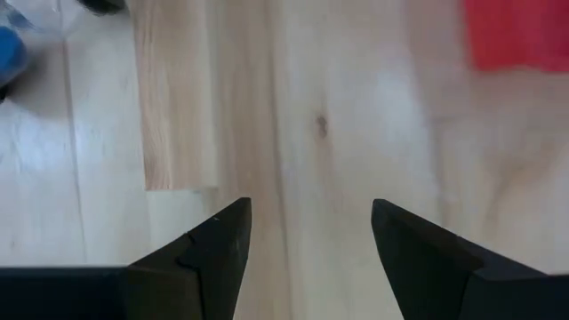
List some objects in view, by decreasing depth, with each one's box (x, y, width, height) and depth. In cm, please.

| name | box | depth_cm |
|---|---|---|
| wooden block | [129, 0, 88, 189] | 16.0 |
| red object | [464, 0, 105, 72] | 13.5 |

